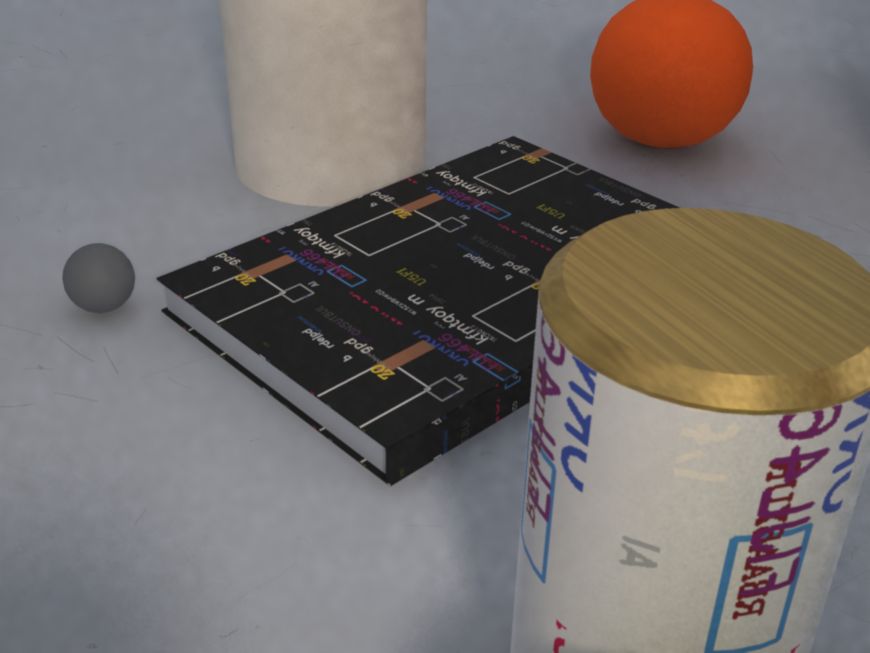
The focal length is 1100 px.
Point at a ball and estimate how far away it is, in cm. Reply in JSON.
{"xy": [98, 278], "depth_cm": 39.6}
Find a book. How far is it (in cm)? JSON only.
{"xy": [402, 300], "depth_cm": 39.4}
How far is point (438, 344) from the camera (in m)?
0.372
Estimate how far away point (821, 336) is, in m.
0.188
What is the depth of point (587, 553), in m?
0.209
